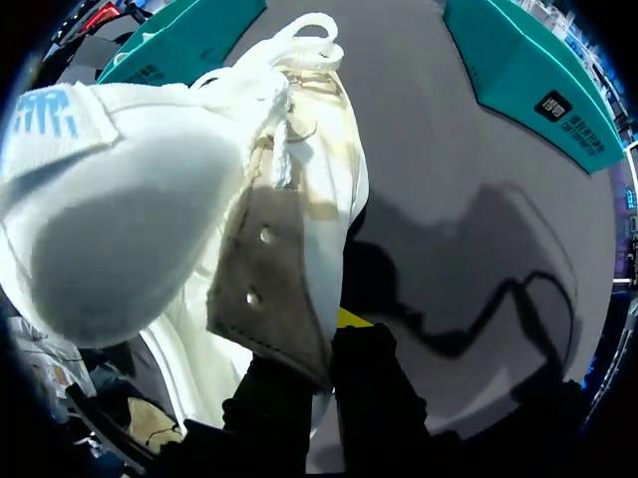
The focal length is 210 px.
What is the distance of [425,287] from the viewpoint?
0.181 m

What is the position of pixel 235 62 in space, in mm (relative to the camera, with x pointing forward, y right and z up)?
(249, -147, 281)

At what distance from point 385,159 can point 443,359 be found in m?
0.223

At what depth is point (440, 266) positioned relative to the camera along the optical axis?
18.1 centimetres

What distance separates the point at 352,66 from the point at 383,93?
6.5 cm

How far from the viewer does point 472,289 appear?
0.173m

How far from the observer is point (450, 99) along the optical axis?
0.198m

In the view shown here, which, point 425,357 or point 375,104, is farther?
point 375,104

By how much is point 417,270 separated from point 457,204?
8.0cm

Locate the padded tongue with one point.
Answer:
[111,220]

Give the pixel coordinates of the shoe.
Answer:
[334, 199]

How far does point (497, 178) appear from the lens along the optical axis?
18.0 centimetres

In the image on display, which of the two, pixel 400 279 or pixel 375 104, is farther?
pixel 375 104

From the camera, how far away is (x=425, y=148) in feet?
0.643

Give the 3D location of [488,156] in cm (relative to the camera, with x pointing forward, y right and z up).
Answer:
(18.4, 19.7, 8.7)

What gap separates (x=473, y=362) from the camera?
160mm

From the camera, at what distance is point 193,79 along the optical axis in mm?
234

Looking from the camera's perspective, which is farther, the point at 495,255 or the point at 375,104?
the point at 375,104

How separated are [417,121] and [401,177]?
0.076 m
